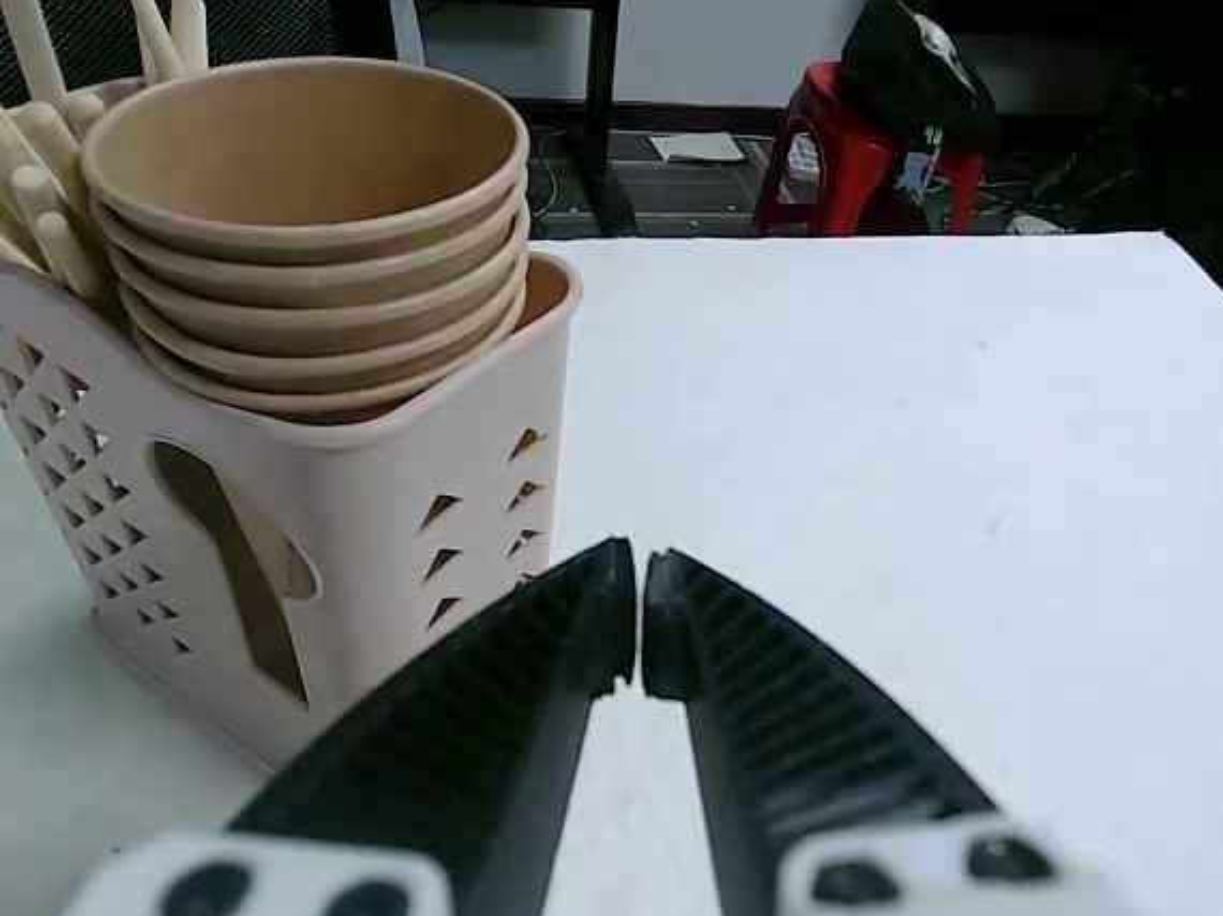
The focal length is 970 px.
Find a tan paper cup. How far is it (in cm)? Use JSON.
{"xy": [284, 159], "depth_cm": 19.6}
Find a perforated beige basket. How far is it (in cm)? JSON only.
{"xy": [365, 556], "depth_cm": 17.7}
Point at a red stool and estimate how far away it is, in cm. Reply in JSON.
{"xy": [861, 157], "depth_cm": 104.6}
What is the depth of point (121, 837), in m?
0.262
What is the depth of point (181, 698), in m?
0.294
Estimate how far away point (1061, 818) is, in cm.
28.3
